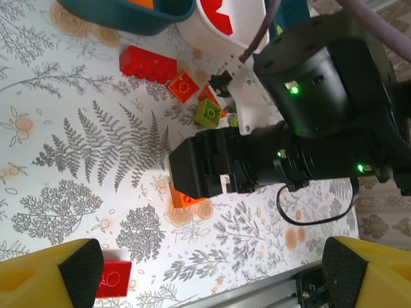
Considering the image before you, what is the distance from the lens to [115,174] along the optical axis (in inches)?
11.34

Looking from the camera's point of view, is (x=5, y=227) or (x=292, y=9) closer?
(x=5, y=227)

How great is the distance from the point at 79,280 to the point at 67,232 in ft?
0.639

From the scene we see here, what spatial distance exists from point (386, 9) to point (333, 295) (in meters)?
0.996

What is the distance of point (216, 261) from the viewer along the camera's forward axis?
0.362m

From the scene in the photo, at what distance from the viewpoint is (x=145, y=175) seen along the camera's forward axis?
12.30 inches

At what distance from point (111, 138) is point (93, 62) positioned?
88mm

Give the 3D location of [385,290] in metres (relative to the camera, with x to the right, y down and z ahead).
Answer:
(0.043, 0.033, 0.062)

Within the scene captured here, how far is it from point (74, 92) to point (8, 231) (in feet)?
0.471

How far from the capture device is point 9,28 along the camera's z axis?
245 millimetres

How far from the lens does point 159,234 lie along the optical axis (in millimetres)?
311

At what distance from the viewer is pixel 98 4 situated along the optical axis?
0.854ft

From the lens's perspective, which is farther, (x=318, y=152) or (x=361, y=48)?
(x=318, y=152)

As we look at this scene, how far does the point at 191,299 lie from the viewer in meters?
0.324

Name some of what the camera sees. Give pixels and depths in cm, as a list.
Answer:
- red lego (114, 278): 24.5 cm

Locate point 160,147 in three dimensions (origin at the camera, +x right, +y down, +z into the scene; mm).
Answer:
(-58, -8, 333)

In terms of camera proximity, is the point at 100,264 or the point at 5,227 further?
the point at 5,227

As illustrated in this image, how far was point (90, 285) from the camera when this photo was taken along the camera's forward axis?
0.086 meters
